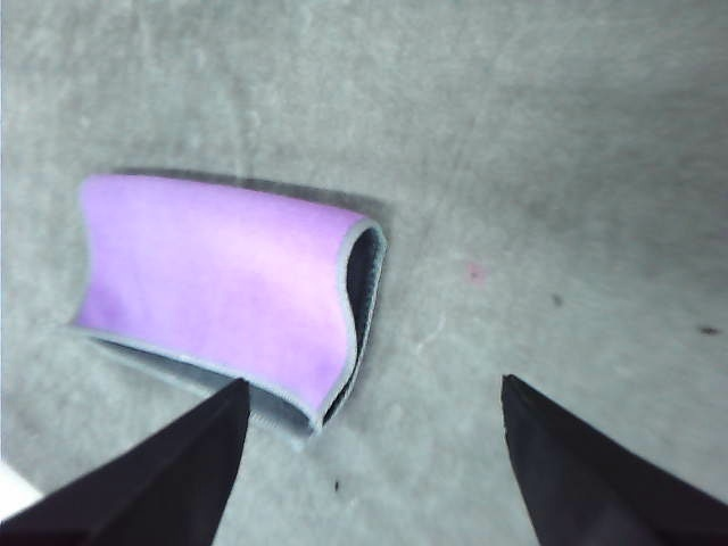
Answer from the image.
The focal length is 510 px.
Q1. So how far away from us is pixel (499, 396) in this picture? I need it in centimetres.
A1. 22.5 cm.

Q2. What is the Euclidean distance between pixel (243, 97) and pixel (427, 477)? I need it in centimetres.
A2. 23.2 cm.

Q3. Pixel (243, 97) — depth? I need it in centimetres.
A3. 30.4 cm.

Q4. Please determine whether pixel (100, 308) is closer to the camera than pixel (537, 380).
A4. Nope.

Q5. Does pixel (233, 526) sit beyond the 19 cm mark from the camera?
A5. Yep.

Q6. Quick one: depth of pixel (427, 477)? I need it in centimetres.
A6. 24.3 cm.

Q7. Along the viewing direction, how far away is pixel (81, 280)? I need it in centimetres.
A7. 38.9 cm.

